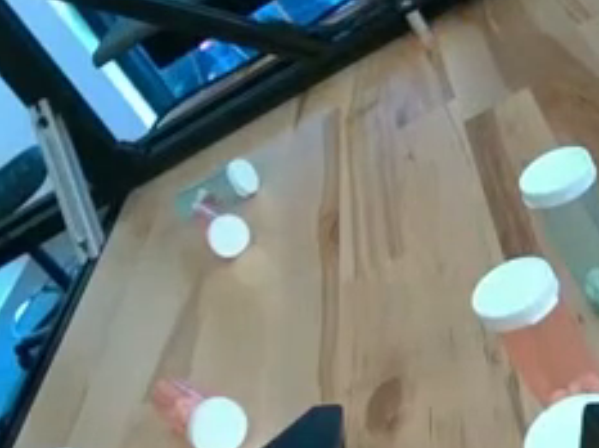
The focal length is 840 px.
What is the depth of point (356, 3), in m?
0.739
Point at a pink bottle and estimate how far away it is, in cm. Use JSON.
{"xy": [520, 310], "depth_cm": 24.0}
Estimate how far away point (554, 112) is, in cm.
45.7
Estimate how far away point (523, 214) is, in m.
0.395
